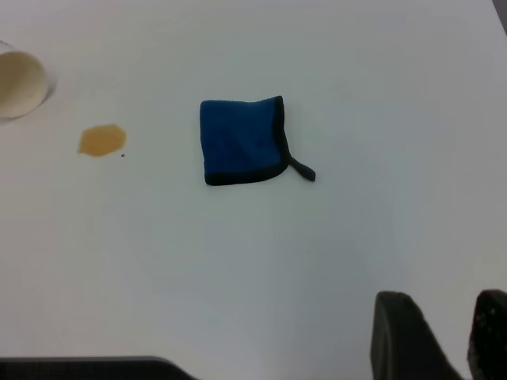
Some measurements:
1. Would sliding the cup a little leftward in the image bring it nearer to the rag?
no
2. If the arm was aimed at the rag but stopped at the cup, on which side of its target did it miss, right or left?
left
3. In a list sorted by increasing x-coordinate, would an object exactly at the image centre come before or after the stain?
after
